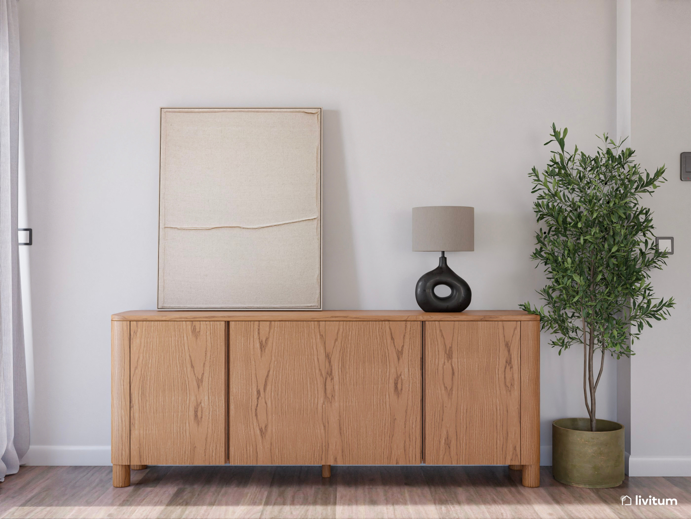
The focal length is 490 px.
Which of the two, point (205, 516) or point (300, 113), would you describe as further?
point (300, 113)

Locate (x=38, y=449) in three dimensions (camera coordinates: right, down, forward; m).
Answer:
(-1.74, 1.08, 2.77)

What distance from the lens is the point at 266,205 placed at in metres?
2.70

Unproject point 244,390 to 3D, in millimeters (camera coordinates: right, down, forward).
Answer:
(-496, 645, 2400)

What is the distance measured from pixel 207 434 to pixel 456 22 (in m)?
2.61

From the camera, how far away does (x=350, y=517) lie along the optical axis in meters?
2.14

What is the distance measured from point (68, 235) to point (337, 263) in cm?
155

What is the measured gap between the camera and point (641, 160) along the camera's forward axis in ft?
8.73

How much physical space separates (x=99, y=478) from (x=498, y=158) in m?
2.79

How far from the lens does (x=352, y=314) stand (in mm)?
2469

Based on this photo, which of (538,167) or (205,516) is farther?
(538,167)

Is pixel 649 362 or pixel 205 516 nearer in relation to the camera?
pixel 205 516

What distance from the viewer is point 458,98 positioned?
2.79 meters

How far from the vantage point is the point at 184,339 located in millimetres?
2402

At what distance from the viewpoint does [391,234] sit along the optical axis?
9.18 ft

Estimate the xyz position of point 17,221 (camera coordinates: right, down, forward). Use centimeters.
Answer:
(-182, -21, 270)

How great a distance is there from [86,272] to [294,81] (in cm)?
162

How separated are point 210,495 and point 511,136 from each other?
2484 mm

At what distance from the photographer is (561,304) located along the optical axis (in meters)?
2.55

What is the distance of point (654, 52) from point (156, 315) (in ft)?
9.84

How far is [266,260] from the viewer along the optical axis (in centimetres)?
269
